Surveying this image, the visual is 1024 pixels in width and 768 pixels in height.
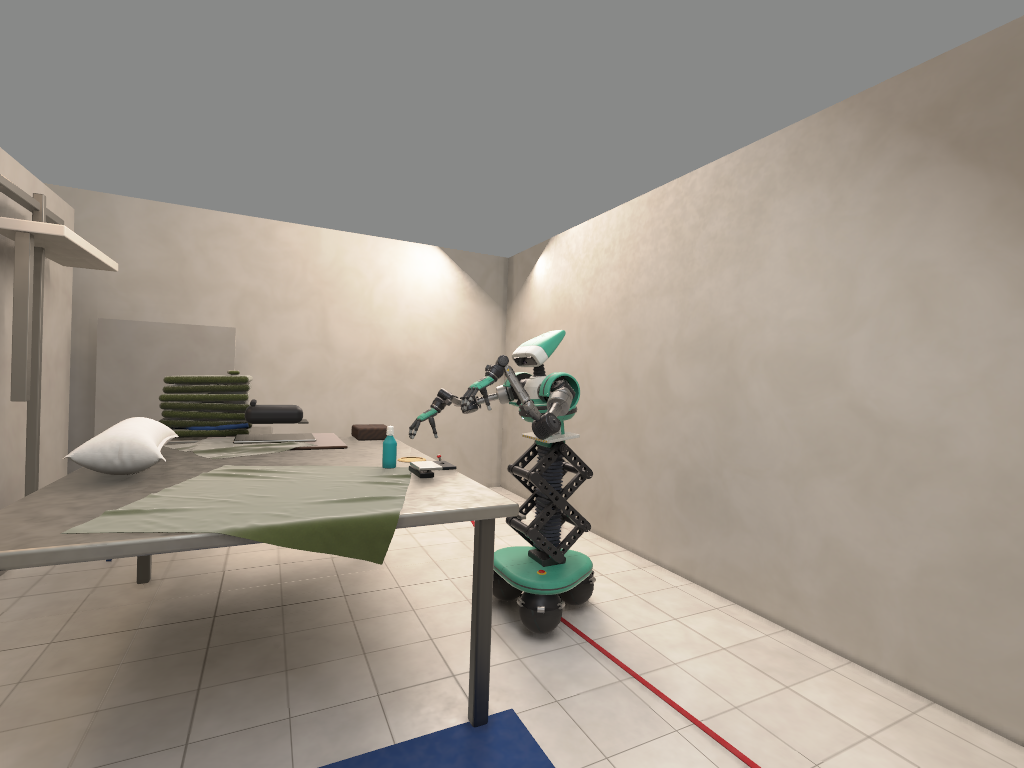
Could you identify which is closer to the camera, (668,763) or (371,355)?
(668,763)

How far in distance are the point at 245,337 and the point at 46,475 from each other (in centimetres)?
163.4

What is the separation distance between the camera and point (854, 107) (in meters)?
2.213

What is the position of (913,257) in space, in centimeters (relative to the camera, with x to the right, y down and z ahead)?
(164.7, -51.9, 199.4)

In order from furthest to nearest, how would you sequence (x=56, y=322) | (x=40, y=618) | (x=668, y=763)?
(x=56, y=322) > (x=40, y=618) > (x=668, y=763)

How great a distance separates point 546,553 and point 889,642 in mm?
1477

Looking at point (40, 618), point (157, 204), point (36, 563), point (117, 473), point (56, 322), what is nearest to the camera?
point (36, 563)

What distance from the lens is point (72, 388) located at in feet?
12.309

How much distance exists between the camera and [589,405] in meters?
3.967

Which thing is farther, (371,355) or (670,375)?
(371,355)

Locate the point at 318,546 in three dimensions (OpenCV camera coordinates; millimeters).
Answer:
(-533, 448, 1339)

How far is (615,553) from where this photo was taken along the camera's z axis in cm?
342.7

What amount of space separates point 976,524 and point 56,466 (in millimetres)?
5210

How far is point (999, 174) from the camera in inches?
69.48

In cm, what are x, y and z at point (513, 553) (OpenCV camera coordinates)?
(0.8, 91.6, 262.8)

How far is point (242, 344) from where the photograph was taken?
13.975 feet

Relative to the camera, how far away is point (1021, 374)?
1699mm

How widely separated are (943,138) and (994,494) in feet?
4.515

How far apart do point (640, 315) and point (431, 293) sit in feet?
7.816

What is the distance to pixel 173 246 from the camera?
4019 millimetres

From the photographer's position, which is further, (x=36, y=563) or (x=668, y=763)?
(x=668, y=763)

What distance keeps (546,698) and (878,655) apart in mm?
1447

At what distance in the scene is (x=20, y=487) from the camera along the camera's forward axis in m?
2.944
